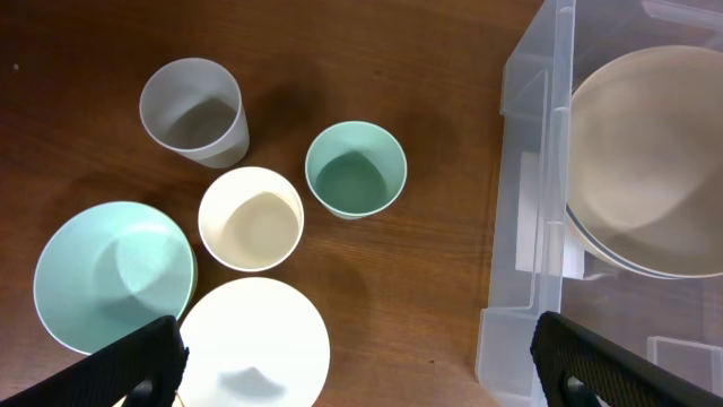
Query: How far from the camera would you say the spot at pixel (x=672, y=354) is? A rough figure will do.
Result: Around 362 millimeters
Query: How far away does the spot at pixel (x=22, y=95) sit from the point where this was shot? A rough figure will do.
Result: Around 357 millimeters
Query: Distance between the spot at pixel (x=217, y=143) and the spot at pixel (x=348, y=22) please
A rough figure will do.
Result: Around 222 millimeters
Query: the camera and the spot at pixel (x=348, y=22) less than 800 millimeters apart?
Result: Yes
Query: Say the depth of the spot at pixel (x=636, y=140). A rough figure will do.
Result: Around 371 millimeters
